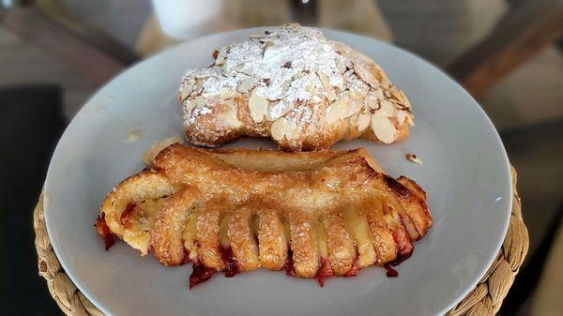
> how far away is the red jam drip at pixel <104, 232> from the almond croissant at pixel <293, 94>
133 mm
> how far away is the flaky pastry crust at pixel <266, 211> from the point at <311, 42>
121 mm
> how far away is the point at <322, 254> from the point at <88, 208>
140 mm
> Estimate how far from the lens the almond croissant at pixel <293, 94> is.
Close to 506 mm.
> depth of the flaky pastry crust at pixel <266, 211>
458 mm, roughly.
> Depth estimate for the red jam drip at pixel <104, 232>, please.
It's about 473 mm away.
> Compute the depth of the point at <322, 254> in camera coordinates.
450 mm or so.
> I'd like the distance from the camera to the point at <88, 208>.
The point at <88, 208> sits about 496 mm away.
